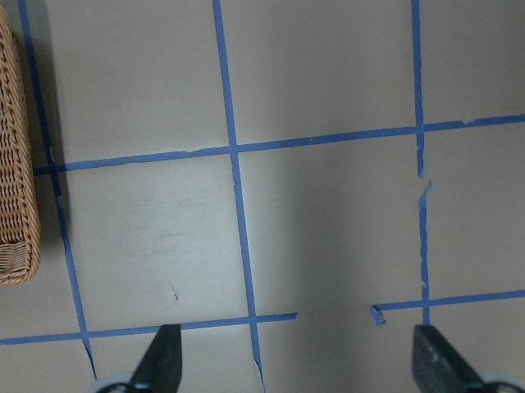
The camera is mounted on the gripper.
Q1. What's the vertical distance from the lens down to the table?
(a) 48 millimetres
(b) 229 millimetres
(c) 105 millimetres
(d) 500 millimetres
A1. d

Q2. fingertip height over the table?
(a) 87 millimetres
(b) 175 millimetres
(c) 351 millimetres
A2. c

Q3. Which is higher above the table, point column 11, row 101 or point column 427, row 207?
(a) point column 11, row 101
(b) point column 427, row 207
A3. a

